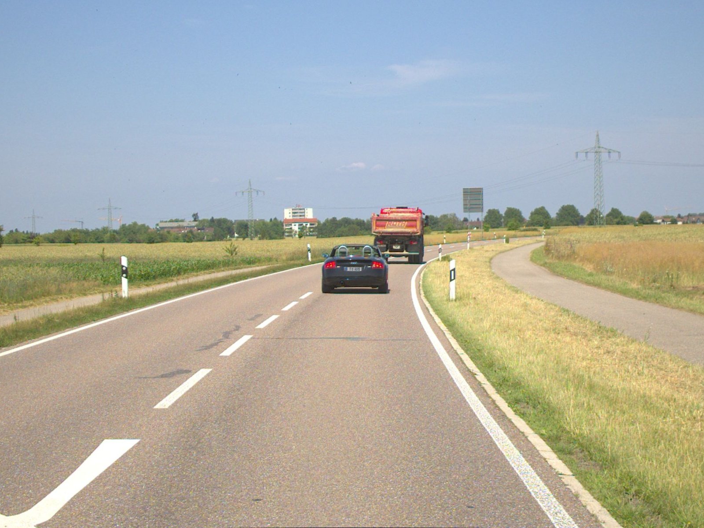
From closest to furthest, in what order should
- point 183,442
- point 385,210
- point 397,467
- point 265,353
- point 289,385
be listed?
point 397,467, point 183,442, point 289,385, point 265,353, point 385,210

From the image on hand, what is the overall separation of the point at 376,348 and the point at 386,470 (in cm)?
1027

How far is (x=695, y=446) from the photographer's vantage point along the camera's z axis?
1026 centimetres

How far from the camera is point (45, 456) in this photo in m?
10.4

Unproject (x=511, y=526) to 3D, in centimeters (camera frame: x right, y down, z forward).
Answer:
(86, 140, 811)

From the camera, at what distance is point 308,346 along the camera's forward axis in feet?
67.6

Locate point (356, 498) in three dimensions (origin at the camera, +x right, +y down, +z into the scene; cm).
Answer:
(2, 136, 880)

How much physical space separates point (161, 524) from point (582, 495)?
264 centimetres

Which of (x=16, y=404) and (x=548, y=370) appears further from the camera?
(x=548, y=370)

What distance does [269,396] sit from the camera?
14.2 meters

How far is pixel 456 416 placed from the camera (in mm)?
12822

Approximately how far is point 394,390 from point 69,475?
5743 mm

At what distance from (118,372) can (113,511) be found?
27.8 ft

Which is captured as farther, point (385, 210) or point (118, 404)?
point (385, 210)

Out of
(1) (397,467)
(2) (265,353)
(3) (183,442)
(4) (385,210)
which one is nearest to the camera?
(1) (397,467)

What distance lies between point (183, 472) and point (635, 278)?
4324 cm

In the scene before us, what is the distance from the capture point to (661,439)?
35.7 feet

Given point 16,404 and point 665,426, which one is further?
point 16,404

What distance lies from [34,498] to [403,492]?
7.16ft

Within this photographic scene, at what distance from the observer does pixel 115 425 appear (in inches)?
474

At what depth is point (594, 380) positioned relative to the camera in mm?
15124

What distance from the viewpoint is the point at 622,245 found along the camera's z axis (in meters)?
69.5

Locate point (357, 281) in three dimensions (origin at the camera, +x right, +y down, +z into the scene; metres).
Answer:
(0.15, 0.46, 39.13)
